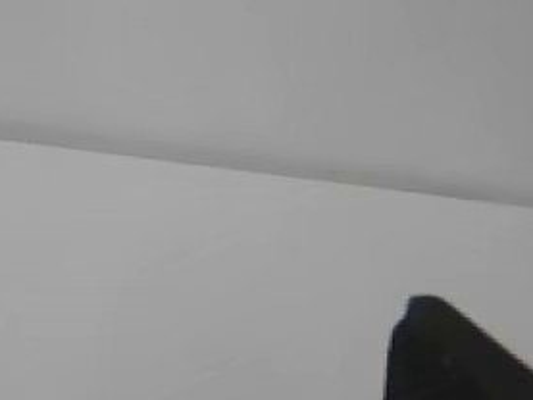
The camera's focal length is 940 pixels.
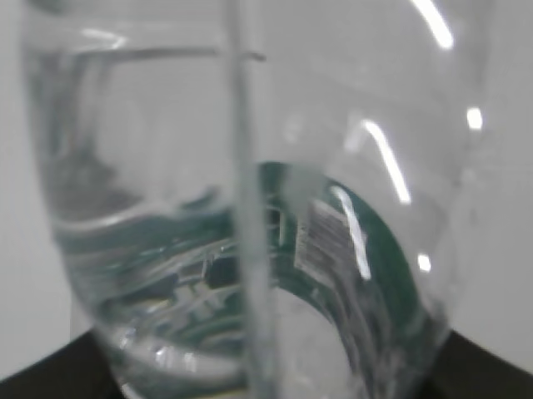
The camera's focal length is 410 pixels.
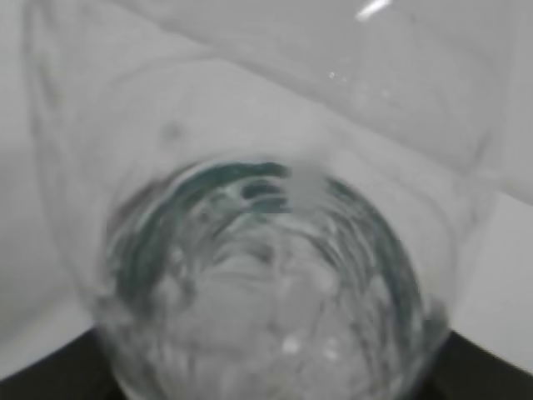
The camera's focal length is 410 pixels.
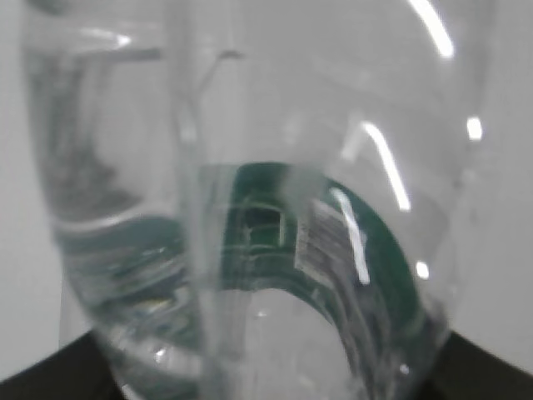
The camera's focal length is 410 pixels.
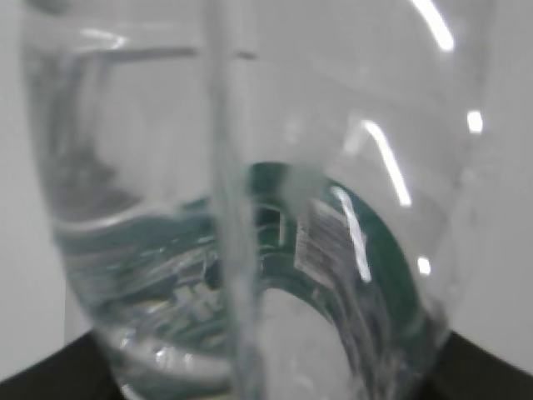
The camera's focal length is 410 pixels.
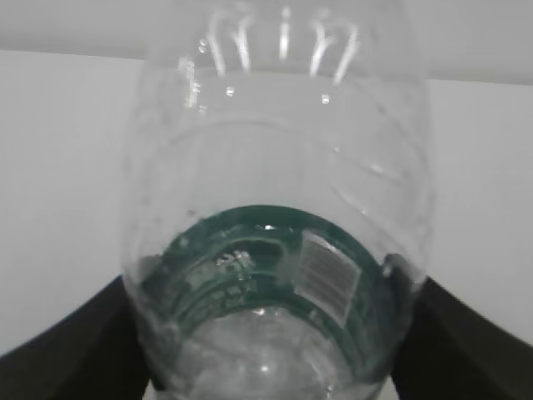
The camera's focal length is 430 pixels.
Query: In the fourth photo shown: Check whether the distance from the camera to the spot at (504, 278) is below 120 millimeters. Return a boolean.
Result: False
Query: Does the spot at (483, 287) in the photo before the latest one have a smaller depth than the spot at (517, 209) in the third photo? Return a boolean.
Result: True
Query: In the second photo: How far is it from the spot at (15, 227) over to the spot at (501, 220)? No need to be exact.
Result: 374 millimeters
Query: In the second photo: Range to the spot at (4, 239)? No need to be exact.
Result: 325 millimeters
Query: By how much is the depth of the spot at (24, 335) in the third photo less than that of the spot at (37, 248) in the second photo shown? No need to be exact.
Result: 157 millimeters
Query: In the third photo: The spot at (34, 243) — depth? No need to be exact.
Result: 243 millimeters
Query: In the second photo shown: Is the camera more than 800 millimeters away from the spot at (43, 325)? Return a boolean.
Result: False
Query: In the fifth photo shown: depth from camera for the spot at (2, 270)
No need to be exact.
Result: 324 millimeters
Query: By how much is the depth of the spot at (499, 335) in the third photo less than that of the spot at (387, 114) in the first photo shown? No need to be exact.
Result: 335 millimeters
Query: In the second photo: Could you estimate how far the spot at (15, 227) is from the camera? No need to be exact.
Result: 338 millimeters
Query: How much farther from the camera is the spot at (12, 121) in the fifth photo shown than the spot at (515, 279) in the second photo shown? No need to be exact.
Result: 60 millimeters
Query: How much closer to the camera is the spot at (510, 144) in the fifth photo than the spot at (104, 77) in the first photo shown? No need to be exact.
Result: 284 millimeters
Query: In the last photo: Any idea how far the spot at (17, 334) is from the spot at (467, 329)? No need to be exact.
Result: 167 millimeters
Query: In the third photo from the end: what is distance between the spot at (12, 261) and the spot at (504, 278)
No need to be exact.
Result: 375 millimeters
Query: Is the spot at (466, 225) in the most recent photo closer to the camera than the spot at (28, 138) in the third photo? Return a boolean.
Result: True
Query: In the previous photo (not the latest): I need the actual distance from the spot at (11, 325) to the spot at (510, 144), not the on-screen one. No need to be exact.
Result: 408 millimeters
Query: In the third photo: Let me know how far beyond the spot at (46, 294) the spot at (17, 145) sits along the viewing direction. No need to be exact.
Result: 79 millimeters
